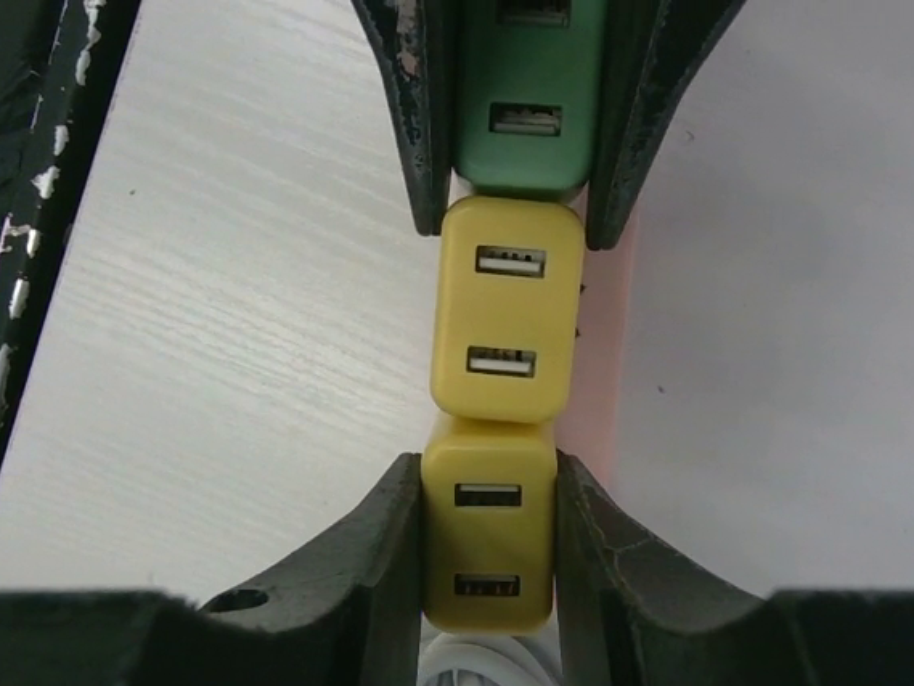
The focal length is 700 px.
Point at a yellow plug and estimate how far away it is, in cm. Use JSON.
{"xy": [511, 240], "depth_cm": 11.9}
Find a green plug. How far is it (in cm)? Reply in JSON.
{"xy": [530, 49], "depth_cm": 11.4}
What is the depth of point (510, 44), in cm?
11.4
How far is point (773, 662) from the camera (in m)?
0.034
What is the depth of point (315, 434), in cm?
20.3
